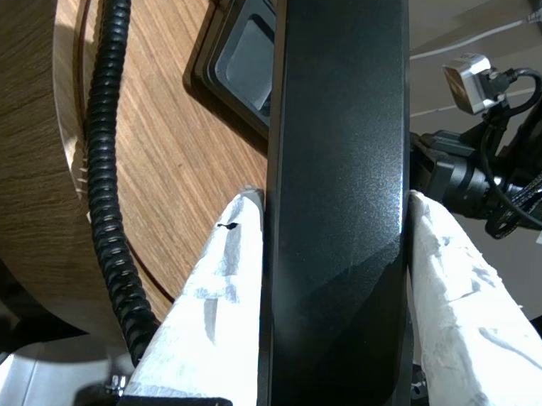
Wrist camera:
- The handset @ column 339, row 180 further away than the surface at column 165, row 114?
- No
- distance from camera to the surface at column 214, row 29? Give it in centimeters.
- 33.3cm
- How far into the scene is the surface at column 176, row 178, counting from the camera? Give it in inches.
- 12.7in
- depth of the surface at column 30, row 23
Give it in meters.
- 0.279m
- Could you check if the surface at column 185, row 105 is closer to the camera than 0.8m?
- Yes
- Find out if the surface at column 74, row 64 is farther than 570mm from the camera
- No
